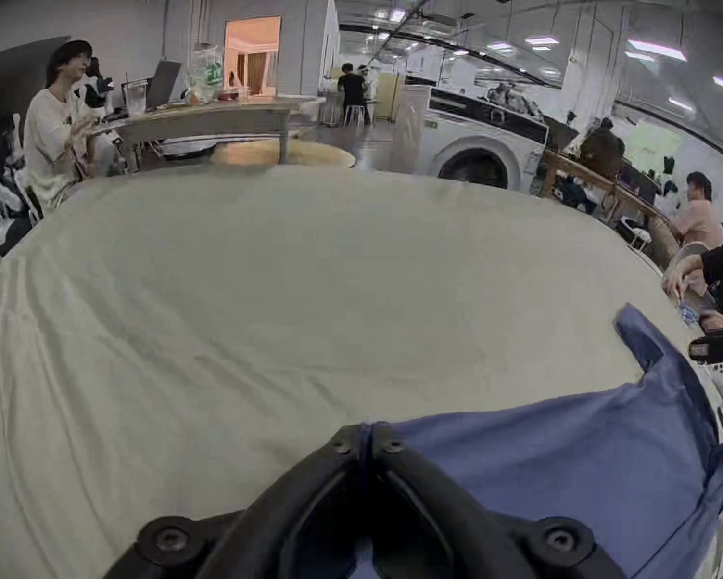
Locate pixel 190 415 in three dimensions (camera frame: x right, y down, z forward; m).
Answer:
(-0.131, 0.094, 0.168)

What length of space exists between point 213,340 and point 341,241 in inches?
8.91

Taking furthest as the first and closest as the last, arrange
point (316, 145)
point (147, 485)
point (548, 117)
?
1. point (316, 145)
2. point (548, 117)
3. point (147, 485)

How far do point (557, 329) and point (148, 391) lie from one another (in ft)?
1.49

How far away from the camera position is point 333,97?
4.75 m

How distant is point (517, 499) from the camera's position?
12.0 cm

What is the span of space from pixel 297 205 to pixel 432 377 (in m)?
0.38

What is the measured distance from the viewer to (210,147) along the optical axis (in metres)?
2.72

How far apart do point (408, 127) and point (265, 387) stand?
1.20m

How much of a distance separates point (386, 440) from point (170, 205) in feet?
1.84

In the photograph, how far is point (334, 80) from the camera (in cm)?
481.7

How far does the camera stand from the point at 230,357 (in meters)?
0.21

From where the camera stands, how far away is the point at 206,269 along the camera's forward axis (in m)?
0.30

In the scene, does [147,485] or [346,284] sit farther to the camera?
[346,284]

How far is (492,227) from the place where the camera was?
51.6cm

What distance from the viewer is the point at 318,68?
4.27 metres

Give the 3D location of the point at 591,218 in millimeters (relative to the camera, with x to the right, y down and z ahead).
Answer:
(950, -313, 855)

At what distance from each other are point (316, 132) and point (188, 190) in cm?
446.6

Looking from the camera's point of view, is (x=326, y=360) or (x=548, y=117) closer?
(x=326, y=360)

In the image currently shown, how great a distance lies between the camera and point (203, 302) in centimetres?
26.0

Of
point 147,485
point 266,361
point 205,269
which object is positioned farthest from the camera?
point 205,269

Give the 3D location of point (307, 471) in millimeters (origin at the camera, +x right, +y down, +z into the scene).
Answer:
(-17, 58, 73)
